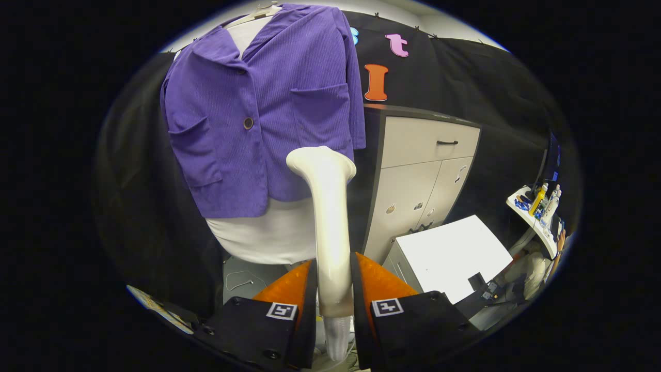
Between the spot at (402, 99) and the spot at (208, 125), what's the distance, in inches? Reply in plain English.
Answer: The direct distance between the spot at (402, 99) and the spot at (208, 125) works out to 45.6 inches.
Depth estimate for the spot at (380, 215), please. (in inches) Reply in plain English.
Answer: The spot at (380, 215) sits 21.0 inches from the camera.
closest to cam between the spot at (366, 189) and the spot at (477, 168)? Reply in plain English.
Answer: Of the spot at (366, 189) and the spot at (477, 168), the lower depth value goes to the spot at (366, 189).
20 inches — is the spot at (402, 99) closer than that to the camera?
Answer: No.
